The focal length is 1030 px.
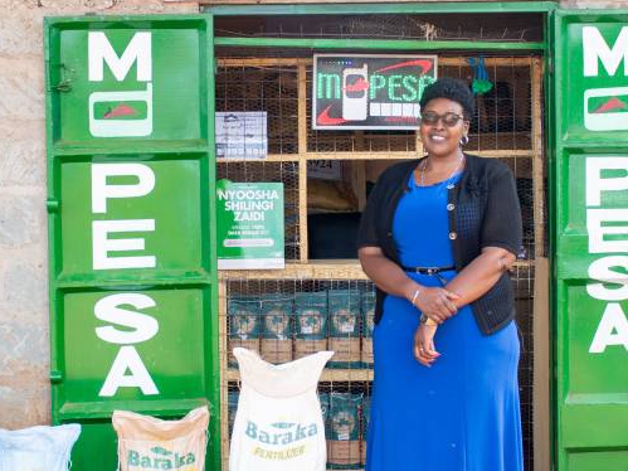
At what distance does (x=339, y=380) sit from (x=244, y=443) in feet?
3.96

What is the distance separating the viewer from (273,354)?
15.3 ft

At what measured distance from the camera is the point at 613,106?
4.20 m

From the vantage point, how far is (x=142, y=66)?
400 cm

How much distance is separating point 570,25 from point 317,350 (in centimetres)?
177

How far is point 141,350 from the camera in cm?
404

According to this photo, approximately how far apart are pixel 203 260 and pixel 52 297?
2.00 feet

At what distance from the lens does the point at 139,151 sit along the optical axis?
157 inches

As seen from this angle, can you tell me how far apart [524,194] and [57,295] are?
2.08 meters

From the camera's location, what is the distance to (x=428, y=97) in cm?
356

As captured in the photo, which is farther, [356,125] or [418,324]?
[356,125]

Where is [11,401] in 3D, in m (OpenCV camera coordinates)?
(-1.20, 0.66, 4.04)

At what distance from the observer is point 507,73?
15.1ft

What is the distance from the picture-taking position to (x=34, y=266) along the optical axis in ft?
13.2

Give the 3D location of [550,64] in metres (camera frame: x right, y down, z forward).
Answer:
(0.94, -0.68, 4.19)

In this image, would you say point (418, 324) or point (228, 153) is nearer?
point (418, 324)

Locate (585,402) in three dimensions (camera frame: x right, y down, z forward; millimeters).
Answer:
(1080, 666, 4199)

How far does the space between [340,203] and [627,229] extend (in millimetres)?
1291

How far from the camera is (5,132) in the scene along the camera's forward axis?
3999mm

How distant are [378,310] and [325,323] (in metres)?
0.95
